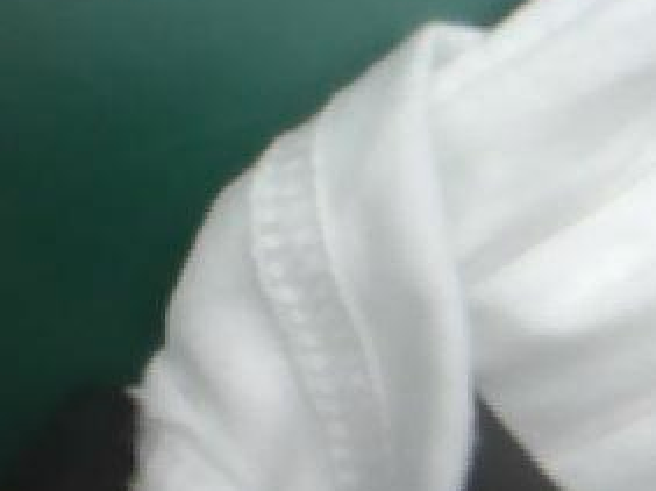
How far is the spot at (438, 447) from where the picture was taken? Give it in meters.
Estimated at 0.118 meters.
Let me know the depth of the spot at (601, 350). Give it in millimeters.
Depth: 126 millimeters.
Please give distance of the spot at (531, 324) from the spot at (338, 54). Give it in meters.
The distance is about 0.036 meters.
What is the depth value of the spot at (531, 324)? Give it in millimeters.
Approximately 125 millimeters.
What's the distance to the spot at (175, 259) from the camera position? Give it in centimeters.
It's roughly 11.8 centimeters from the lens.
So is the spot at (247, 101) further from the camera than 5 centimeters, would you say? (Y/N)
Y
